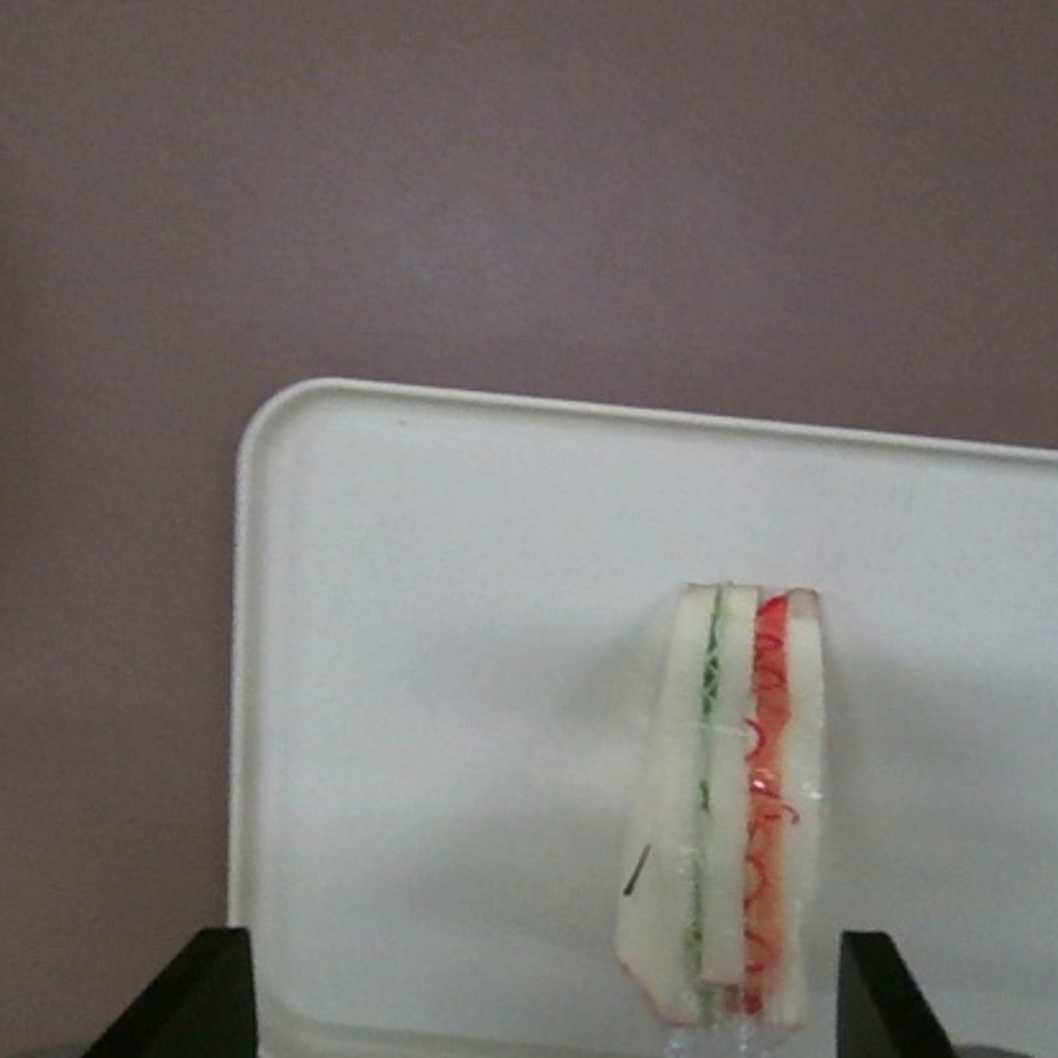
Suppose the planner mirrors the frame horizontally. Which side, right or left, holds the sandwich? left
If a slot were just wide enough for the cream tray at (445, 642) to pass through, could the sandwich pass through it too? yes
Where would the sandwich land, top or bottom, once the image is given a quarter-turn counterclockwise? top
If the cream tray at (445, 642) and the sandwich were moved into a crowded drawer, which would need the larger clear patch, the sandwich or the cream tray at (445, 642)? the cream tray
